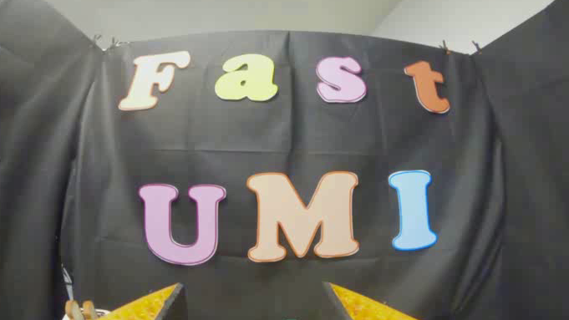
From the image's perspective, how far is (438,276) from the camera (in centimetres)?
71.2

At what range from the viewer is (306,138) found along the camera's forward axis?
0.856m

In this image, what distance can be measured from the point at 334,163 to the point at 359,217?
0.204 meters

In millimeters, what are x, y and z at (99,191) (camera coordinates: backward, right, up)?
(-758, -617, -112)

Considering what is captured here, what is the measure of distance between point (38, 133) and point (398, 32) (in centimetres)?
235.9

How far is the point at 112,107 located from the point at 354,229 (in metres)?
0.977

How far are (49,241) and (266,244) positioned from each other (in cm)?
76.6

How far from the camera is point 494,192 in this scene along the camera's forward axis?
77.6 centimetres

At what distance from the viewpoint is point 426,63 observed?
0.966 m

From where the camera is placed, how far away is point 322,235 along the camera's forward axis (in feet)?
2.504

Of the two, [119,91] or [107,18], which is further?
[107,18]

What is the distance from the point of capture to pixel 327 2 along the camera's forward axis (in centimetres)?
187.3

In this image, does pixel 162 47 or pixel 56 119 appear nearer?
pixel 56 119

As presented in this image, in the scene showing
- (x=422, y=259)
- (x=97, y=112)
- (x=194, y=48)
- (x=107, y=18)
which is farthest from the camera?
(x=107, y=18)

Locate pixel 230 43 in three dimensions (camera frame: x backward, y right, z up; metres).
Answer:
(-0.982, -0.203, 0.538)

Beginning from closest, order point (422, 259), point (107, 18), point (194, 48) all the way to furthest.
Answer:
point (422, 259) → point (194, 48) → point (107, 18)

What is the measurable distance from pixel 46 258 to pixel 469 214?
1477 millimetres

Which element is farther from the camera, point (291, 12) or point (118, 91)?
point (291, 12)

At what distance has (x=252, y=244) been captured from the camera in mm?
748

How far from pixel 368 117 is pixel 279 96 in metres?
0.307

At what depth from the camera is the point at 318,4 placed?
6.236ft

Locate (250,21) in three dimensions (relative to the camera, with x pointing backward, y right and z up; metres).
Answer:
(-2.020, -0.257, 1.350)

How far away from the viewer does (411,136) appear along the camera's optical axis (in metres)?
0.867
